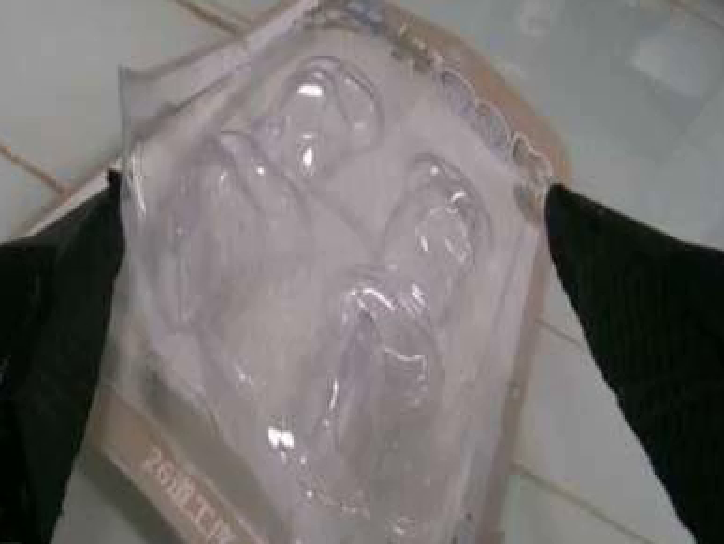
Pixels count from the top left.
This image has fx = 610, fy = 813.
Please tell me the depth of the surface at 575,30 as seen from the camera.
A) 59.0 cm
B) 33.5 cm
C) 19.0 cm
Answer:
B
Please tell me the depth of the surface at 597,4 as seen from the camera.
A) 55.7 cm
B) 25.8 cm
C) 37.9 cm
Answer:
C
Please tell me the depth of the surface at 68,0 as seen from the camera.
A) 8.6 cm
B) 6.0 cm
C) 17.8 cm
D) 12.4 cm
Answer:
C
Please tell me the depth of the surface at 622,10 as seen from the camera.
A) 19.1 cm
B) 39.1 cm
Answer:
B
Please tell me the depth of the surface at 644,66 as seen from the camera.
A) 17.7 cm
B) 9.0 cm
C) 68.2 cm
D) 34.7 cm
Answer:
D
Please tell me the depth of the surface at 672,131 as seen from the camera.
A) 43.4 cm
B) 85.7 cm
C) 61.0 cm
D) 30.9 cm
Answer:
D
